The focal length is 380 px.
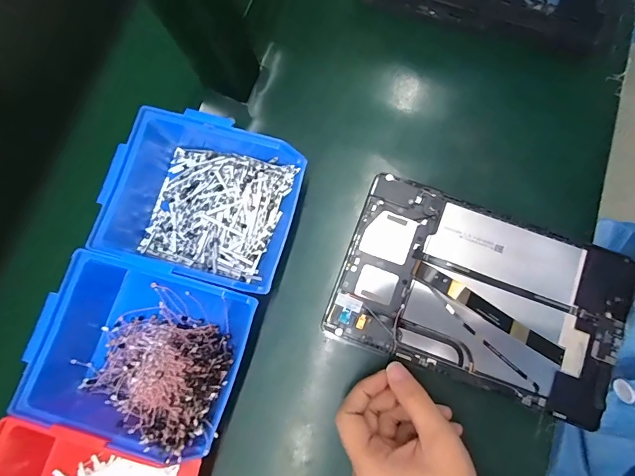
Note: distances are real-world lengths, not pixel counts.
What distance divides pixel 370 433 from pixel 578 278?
22.0 centimetres

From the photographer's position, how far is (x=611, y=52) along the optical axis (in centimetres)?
34.4

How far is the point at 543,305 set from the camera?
0.31 meters

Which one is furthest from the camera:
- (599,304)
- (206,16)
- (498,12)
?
(498,12)

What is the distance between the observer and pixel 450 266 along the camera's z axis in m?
0.32

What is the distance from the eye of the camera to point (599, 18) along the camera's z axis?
0.32m

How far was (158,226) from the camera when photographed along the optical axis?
36.2cm

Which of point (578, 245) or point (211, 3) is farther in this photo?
point (578, 245)

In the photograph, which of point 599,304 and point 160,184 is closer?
point 599,304

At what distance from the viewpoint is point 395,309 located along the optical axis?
321mm

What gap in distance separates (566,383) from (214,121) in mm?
360

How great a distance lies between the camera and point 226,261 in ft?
1.11

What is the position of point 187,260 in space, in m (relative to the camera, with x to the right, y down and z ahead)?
(-0.112, 0.020, 0.351)

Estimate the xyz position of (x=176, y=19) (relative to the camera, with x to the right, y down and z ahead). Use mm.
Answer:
(-97, -154, 280)

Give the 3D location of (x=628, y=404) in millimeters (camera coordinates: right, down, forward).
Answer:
(261, 141, 294)

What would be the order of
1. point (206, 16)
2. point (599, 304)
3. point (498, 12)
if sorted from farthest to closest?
point (498, 12), point (599, 304), point (206, 16)

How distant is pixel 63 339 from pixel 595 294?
0.44 metres

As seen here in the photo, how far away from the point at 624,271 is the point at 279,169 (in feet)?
1.02

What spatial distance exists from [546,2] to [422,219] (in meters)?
0.23

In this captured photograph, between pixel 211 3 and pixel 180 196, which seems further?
pixel 180 196

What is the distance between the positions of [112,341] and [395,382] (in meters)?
0.24

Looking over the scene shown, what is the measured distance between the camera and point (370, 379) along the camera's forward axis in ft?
0.96

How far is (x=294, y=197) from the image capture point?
336mm
